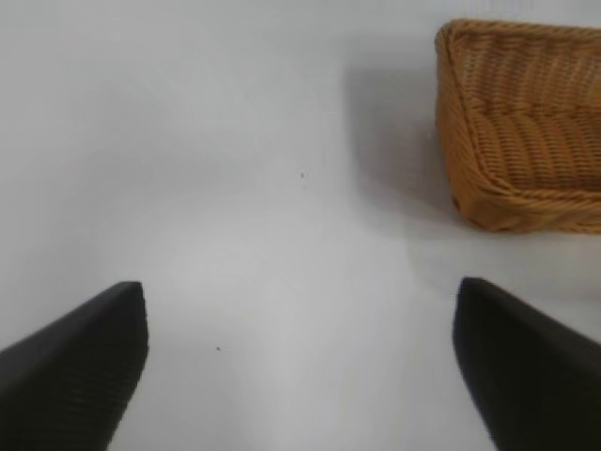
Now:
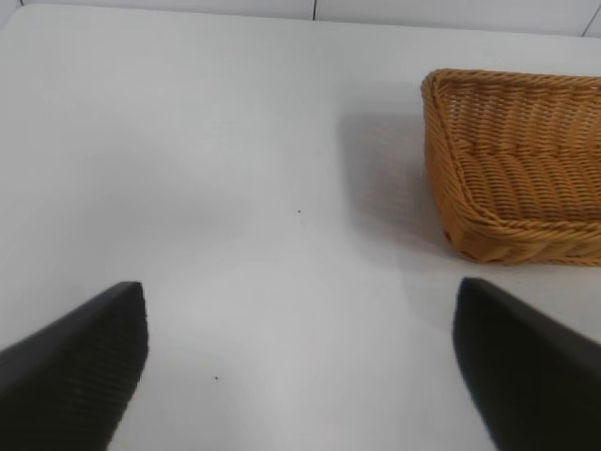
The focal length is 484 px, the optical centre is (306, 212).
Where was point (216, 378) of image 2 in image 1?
[218, 348]
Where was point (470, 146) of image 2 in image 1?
[483, 105]
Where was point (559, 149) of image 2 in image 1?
[577, 109]
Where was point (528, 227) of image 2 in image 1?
[542, 197]
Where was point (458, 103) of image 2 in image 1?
[474, 58]
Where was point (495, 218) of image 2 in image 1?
[509, 188]
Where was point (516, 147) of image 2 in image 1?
[533, 106]
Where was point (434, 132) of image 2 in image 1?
[447, 91]
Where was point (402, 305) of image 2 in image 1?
[406, 274]
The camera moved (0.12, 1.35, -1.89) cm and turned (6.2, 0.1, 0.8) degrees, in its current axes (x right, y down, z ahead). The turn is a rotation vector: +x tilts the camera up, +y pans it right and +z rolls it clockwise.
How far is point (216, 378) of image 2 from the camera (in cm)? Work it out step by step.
Same point in image 1: (218, 348)
Lens distortion: small
With the camera's turn undone = (218, 348) rotated by (-6.2, -0.1, -0.8) degrees = (216, 408)
Parallax in y = 408 - 378 = 30 px
Pixels from centre = 408 - 212 = 196 px
Depth = (focal length × move down - pixels from centre × move ahead) / parallax = (484 × 1.35 - 196 × (-1.89)) / 30 = (653.4 - (-370.44)) / 30 = 1023.84 / 30 = 34.1 cm
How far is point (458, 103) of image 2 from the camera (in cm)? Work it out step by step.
Same point in image 1: (474, 58)
Lens distortion: small
With the camera's turn undone = (474, 58) rotated by (-6.2, -0.1, -0.8) degrees = (467, 112)
Parallax in x = 467 - 458 = 9 px, too small to triangulate
Estimated depth ≈ 49.6 cm
